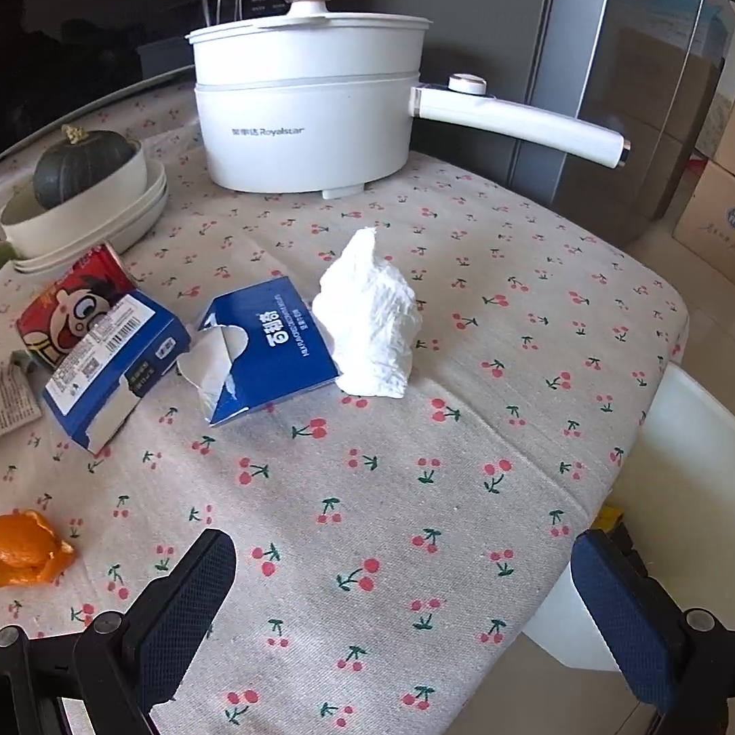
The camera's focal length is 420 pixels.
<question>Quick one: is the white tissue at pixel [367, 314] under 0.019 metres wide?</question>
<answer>nope</answer>
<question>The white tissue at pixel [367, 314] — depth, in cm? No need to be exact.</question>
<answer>around 18 centimetres</answer>
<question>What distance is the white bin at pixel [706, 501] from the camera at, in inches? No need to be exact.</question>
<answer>around 14 inches</answer>
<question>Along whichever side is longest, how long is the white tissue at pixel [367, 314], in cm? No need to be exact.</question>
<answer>around 8 centimetres</answer>
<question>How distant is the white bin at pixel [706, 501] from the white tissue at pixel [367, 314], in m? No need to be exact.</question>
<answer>around 0.40 metres</answer>
